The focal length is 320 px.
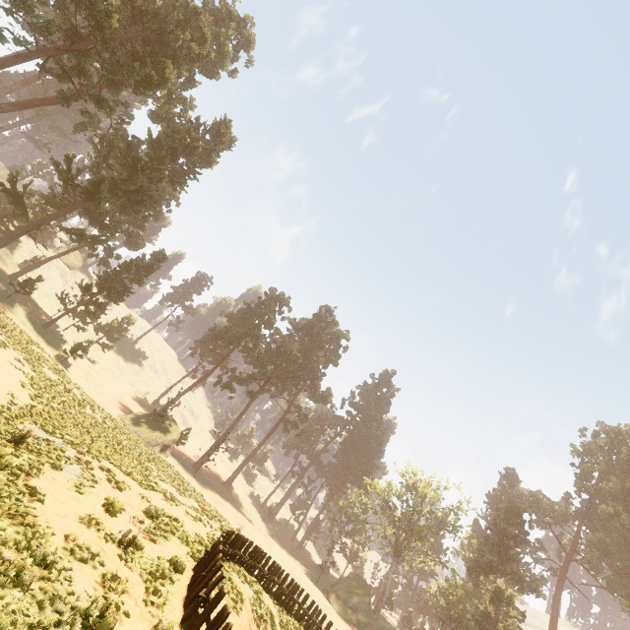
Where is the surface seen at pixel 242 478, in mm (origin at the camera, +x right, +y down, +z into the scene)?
(-16121, 36519, 70188)

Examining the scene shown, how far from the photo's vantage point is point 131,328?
261 ft

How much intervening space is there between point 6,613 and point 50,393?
1817 centimetres

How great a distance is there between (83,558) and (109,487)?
4898 millimetres

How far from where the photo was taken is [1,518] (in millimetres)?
7098

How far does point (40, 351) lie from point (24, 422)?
19.8 meters

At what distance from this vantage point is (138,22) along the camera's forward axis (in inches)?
1206

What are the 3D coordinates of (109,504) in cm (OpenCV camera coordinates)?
(-678, 626, 1041)

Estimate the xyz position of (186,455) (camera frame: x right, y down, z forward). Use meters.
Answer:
(-20.56, 22.45, 50.41)

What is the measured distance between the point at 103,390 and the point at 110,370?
17043mm

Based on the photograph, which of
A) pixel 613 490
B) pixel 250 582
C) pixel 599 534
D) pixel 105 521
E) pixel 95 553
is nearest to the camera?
pixel 95 553

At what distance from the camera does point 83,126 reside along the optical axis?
3622 centimetres

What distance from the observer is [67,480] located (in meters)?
10.3

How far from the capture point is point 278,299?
56344 millimetres

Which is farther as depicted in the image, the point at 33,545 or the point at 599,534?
the point at 599,534

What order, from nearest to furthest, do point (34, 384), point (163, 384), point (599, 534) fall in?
point (34, 384)
point (599, 534)
point (163, 384)

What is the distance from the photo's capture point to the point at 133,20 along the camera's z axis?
96.1ft

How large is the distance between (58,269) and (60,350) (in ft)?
111

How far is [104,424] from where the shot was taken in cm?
2362

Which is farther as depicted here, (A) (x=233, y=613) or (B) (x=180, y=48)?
(B) (x=180, y=48)

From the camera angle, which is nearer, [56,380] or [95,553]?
[95,553]

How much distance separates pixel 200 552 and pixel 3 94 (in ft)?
262

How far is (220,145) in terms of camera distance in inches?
1645
